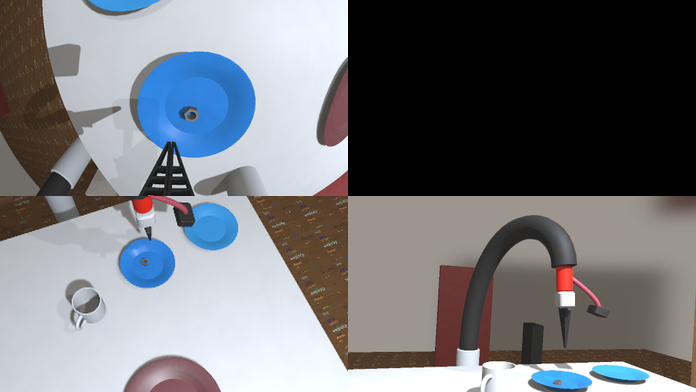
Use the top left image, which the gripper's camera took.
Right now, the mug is 210mm from the gripper tips.
